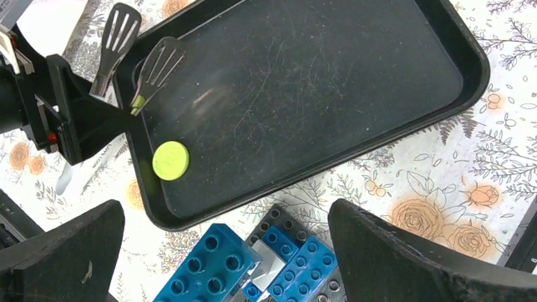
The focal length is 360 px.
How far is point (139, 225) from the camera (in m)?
0.41
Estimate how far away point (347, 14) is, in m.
0.37
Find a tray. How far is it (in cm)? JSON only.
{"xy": [336, 59], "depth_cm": 36.2}
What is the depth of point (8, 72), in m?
0.29
